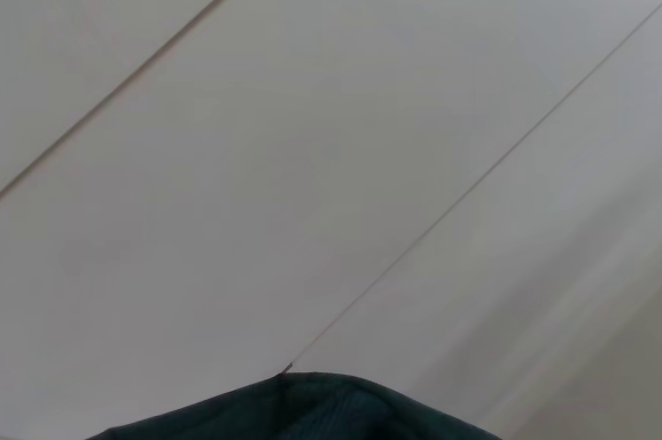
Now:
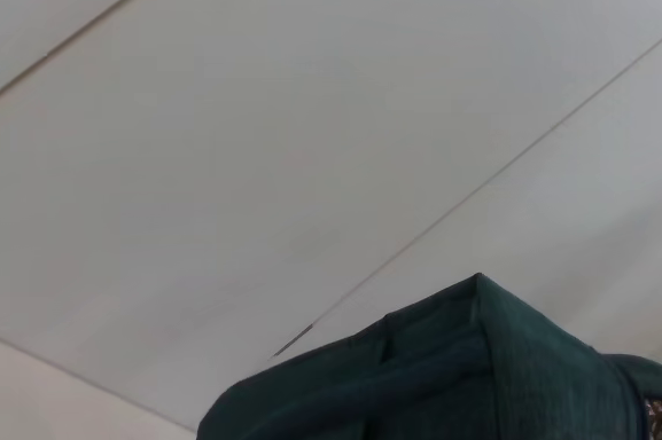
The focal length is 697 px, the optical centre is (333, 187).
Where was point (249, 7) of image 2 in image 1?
[198, 112]
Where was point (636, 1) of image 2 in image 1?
[576, 33]
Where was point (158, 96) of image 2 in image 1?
[118, 203]
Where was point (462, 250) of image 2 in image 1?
[431, 273]
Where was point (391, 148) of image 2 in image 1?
[351, 201]
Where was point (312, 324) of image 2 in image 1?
[291, 364]
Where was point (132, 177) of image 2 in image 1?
[100, 275]
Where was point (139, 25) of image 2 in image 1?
[92, 148]
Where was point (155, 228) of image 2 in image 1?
[127, 314]
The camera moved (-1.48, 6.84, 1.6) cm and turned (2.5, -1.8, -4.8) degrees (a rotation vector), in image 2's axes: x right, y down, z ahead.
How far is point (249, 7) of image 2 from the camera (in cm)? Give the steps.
In image 1: (198, 112)
Lens distortion: small
Without the rotation = (198, 112) rotated by (-2.5, 1.8, 4.8) degrees = (226, 133)
Disparity in y = 133 - 7 = 126 px
Pixels from centre = 133 - 187 = -54 px
Depth = (focal length · move down - pixels from centre · move ahead) / disparity = (697 · 6.84 - (-54) · 1.6) / 126 = (4767.48 - (-86.4)) / 126 = 4853.88 / 126 = 38.5 cm
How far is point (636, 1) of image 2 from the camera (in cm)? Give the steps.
In image 1: (576, 33)
Lens distortion: small
Without the rotation = (576, 33) rotated by (-2.5, 1.8, 4.8) degrees = (610, 85)
Disparity in y = 85 - 1 = 84 px
Pixels from centre = 85 - 187 = -102 px
Depth = (focal length · move down - pixels from centre · move ahead) / disparity = (697 · 6.84 - (-102) · 1.6) / 84 = (4767.48 - (-163.2)) / 84 = 4930.68 / 84 = 58.7 cm
